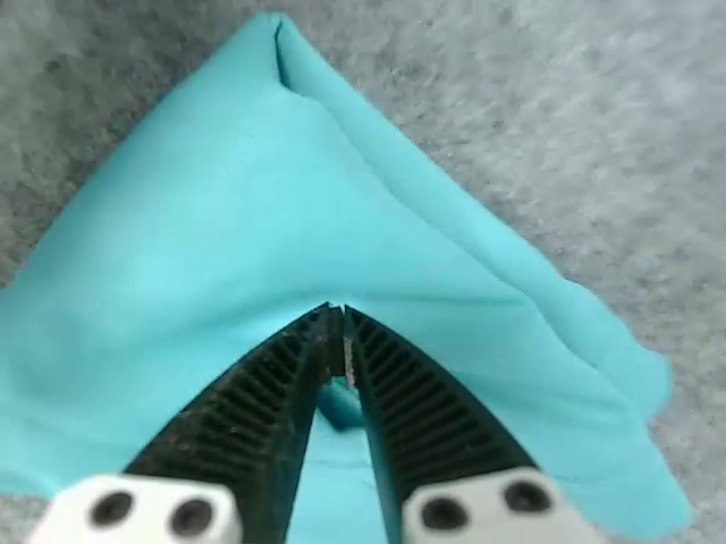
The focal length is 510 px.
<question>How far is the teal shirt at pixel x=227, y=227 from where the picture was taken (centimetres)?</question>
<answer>13.7 centimetres</answer>
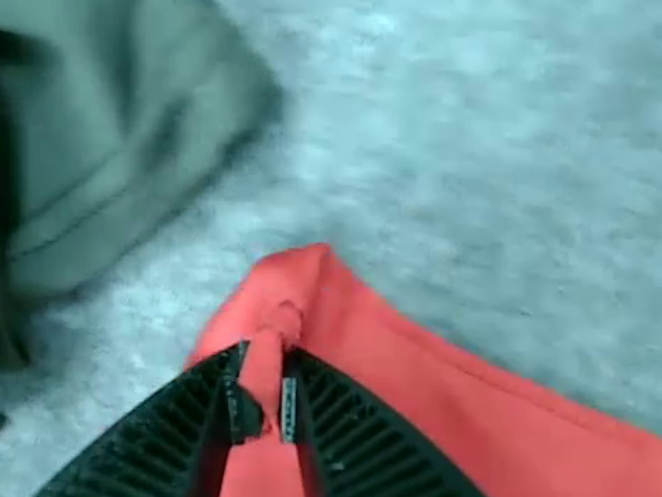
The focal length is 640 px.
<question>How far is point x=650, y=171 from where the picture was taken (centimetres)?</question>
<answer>14.0 centimetres</answer>
